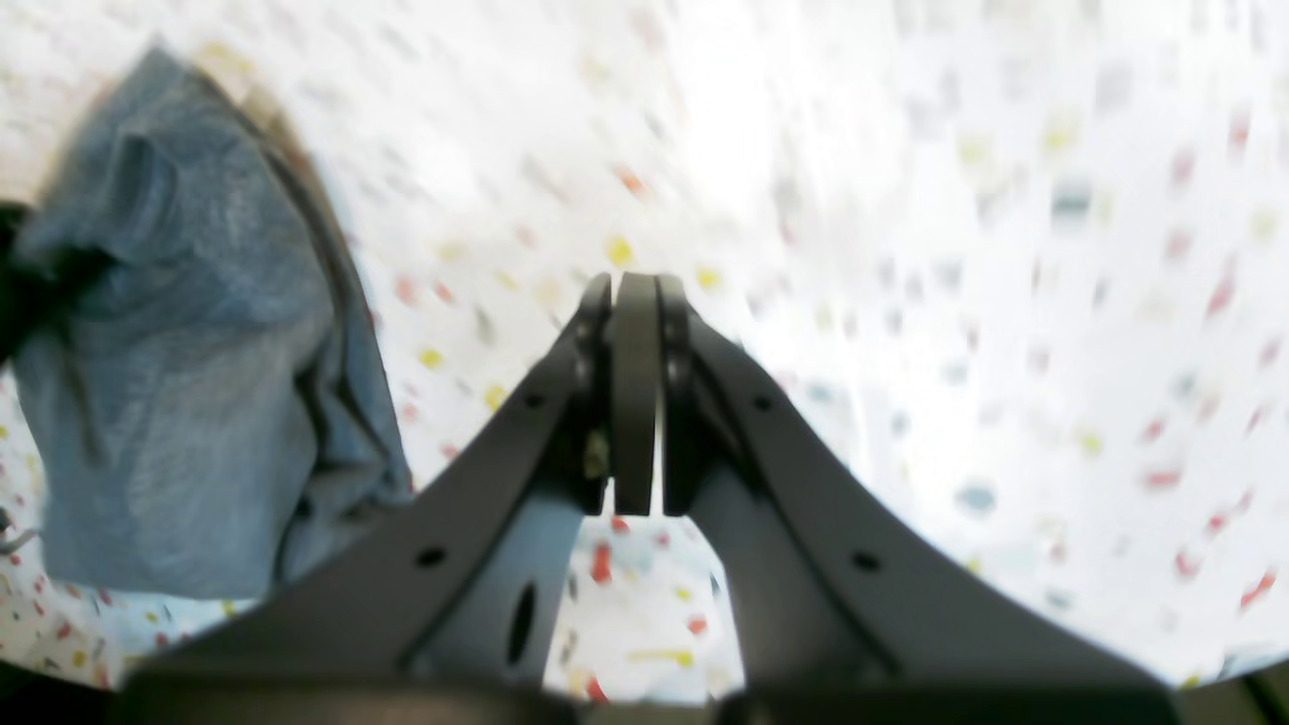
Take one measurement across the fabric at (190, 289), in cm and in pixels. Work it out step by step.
Actual size ≈ 24.5 cm
Edge pixels: (153, 51), (239, 597)
Apparent size = √((239 − 153)² + (597 − 51)²) = 553 px
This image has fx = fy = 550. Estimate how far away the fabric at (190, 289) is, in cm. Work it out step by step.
Depth = focal length × actual size / apparent size = 550 × 24.5 / 553 = 24.4 cm
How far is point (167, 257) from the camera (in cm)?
23.8
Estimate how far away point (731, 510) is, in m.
0.081
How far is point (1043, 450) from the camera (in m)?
0.195
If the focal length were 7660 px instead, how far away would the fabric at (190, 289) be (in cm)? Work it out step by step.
Depth = focal length × actual size / apparent size = 7660 × 24.5 / 553 = 339.4 cm
